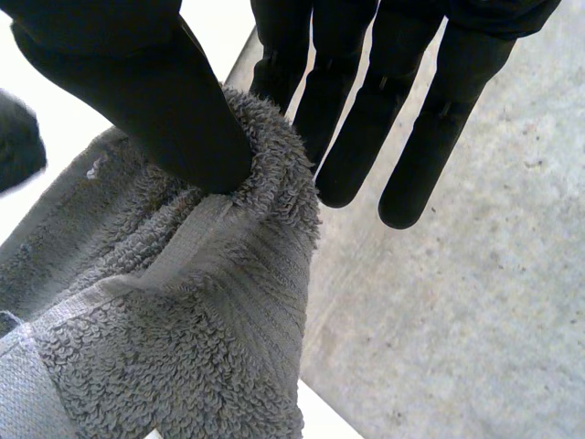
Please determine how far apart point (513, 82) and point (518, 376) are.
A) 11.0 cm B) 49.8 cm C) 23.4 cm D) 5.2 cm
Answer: B)
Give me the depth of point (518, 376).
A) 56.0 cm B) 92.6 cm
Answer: A)
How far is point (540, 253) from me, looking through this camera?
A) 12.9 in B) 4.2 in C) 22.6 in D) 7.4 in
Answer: C)
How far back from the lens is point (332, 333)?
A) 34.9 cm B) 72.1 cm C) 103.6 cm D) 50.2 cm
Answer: B)
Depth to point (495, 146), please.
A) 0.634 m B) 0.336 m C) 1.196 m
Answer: A)
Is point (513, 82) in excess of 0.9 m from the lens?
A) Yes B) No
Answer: B)
